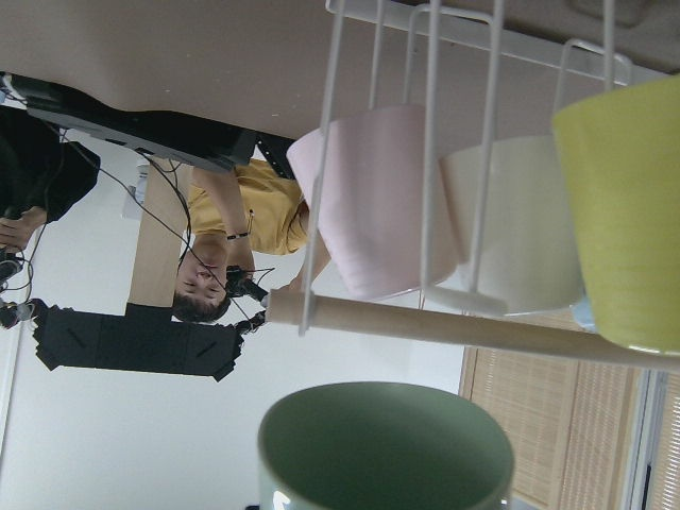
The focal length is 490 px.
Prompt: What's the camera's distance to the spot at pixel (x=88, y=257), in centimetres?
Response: Approximately 219.7 cm.

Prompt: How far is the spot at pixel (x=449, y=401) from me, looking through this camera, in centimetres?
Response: Approximately 17.3 cm.

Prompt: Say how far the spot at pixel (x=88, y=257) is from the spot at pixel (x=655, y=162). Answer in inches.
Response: Approximately 93.9 in.

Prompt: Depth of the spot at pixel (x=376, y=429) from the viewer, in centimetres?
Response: Approximately 18.1 cm.

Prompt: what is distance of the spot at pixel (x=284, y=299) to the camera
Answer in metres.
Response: Approximately 0.191 m.

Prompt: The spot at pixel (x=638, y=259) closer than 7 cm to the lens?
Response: No.

